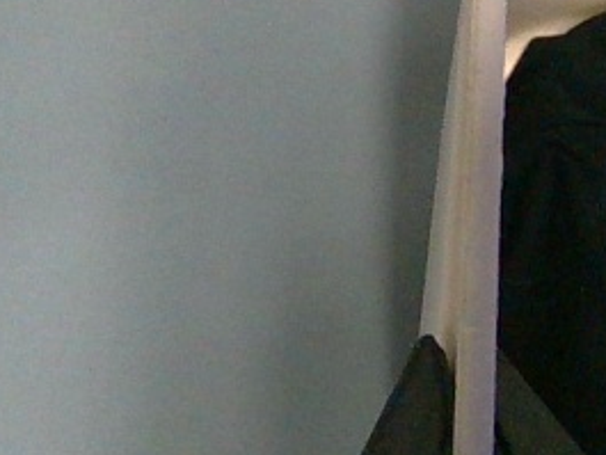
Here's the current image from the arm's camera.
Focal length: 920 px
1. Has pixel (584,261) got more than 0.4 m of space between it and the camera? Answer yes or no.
no
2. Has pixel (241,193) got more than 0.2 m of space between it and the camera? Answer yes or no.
yes
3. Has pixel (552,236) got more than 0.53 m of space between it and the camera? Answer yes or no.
no
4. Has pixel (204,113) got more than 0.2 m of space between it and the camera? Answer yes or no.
yes
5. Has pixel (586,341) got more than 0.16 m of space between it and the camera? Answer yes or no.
yes
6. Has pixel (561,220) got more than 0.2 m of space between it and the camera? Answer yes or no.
yes
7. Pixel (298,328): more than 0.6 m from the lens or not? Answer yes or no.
no
